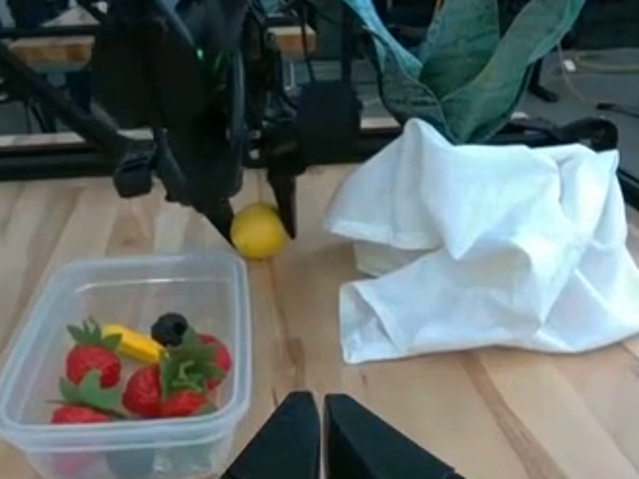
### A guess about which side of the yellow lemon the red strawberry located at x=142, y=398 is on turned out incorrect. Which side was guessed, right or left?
right

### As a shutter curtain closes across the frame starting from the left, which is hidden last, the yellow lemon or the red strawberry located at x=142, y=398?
the yellow lemon

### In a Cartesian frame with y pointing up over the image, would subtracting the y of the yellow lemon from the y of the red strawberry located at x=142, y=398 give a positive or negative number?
negative

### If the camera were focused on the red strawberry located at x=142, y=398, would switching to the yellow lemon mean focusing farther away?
yes

